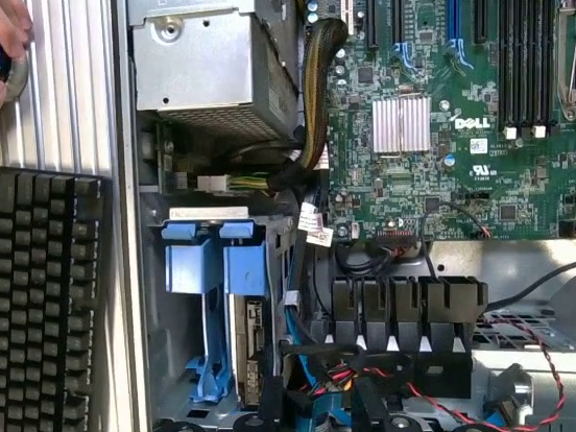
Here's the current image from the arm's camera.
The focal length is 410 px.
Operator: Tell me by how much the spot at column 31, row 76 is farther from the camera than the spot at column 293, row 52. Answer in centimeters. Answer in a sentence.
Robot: The difference in camera distance, the spot at column 31, row 76 minus the spot at column 293, row 52, is 7.8 cm.
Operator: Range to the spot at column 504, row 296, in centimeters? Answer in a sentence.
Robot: The camera is separated from the spot at column 504, row 296 by 33.2 cm.
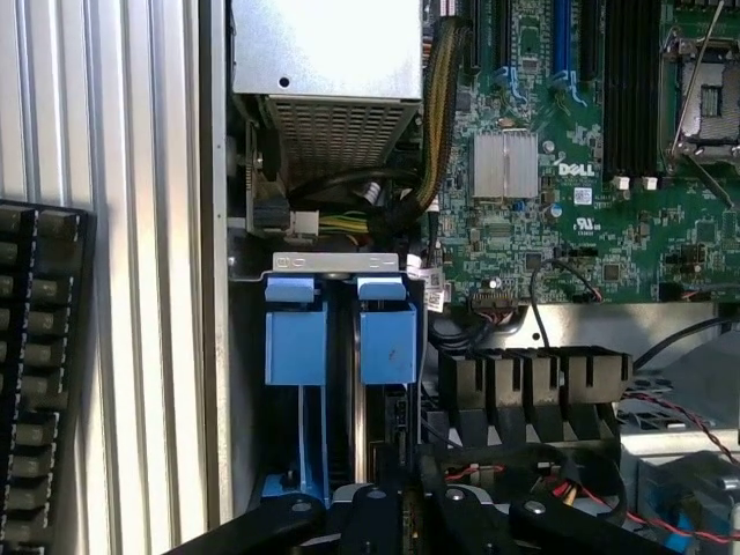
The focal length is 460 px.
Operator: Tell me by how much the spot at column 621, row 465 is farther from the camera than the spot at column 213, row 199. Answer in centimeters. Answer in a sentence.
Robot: The difference in camera distance, the spot at column 621, row 465 minus the spot at column 213, row 199, is 9.5 cm.
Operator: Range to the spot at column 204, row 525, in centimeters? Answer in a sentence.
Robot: The camera is separated from the spot at column 204, row 525 by 32.1 cm.
